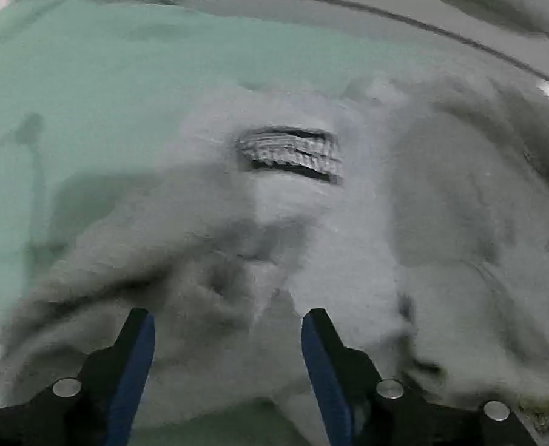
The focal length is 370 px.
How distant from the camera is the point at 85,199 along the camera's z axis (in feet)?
0.547

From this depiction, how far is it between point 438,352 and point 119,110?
21.3cm

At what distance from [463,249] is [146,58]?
9.20 inches

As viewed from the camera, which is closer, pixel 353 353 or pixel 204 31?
pixel 353 353

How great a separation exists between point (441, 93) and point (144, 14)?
0.246 m

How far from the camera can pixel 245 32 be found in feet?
0.858

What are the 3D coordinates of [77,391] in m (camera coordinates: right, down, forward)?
(-0.042, 0.037, 0.067)

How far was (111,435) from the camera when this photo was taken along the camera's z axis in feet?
0.207

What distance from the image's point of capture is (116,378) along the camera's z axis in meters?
0.075

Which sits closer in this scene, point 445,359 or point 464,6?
point 445,359

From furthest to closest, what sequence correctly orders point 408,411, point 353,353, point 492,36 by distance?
1. point 492,36
2. point 353,353
3. point 408,411

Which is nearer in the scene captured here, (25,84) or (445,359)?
(445,359)

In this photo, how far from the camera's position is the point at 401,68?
27.5cm

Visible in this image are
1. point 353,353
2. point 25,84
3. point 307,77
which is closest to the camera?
point 353,353

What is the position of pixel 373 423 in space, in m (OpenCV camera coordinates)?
(0.023, 0.044, 0.072)

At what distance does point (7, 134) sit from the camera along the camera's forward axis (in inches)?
6.65

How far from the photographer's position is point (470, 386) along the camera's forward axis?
145 mm

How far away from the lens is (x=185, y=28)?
249mm

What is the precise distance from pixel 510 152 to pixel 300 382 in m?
0.253

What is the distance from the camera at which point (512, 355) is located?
0.544 ft

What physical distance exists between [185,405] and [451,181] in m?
0.200

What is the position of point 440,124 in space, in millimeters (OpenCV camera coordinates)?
(124, -71, 249)

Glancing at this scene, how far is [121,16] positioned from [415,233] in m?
0.259
